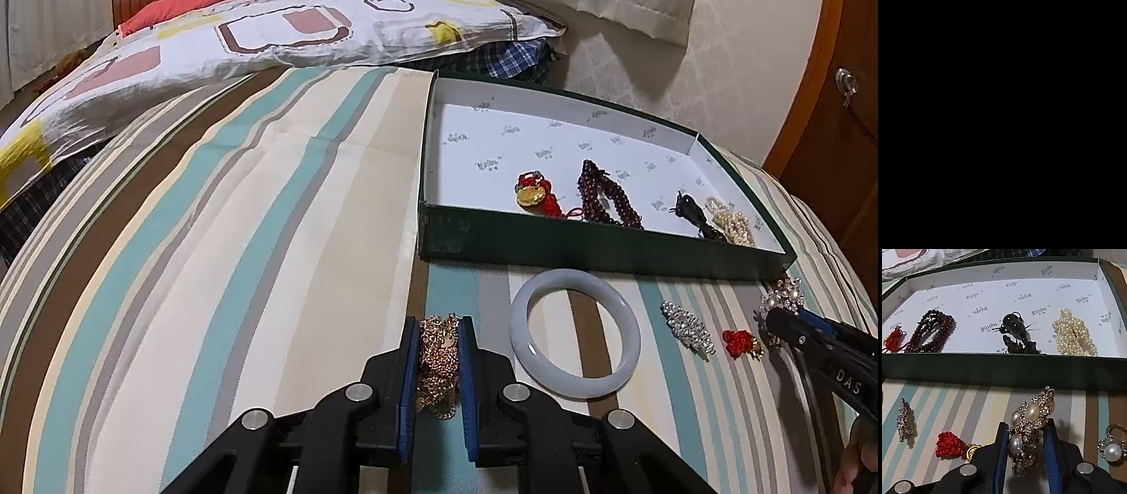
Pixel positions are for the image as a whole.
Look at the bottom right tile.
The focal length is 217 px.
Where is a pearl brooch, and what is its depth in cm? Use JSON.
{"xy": [1030, 430], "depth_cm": 10.8}
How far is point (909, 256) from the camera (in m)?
0.576
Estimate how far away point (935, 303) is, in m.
0.289
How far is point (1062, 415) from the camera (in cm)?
14.8
